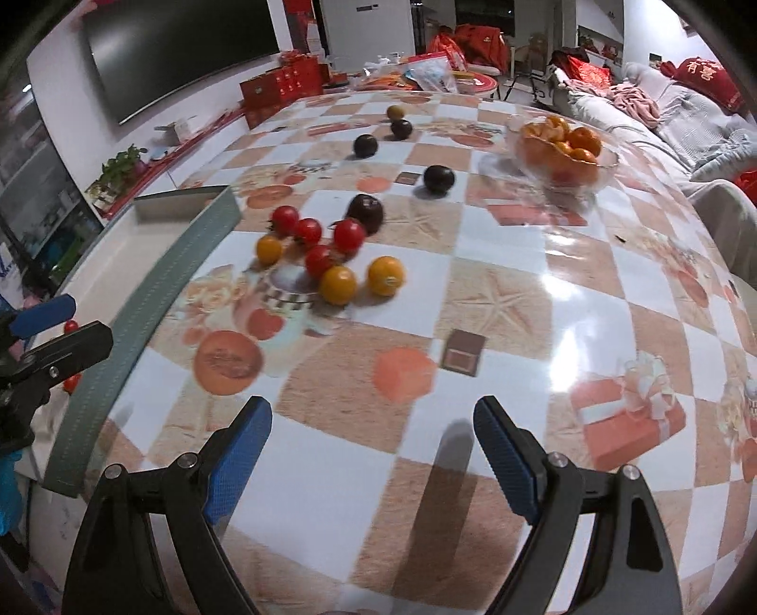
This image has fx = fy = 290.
Question: After a horizontal flip of the picture, would the round yellow tomato located at <384, 272> sit further to the left or right than the small yellow fruit located at <269, 248>?
Answer: Left

Question: When the orange fruit located at <582, 137> and the round yellow tomato located at <384, 272> are slid together sideways, which edge of the round yellow tomato located at <384, 272> makes contact, right or left?
Answer: Right

Question: Trimming a strip off just one side edge, which side, left or right, would you crop to cut out the orange fruit located at <582, 137> but keep the small red tomato located at <308, 231>?
Answer: Right

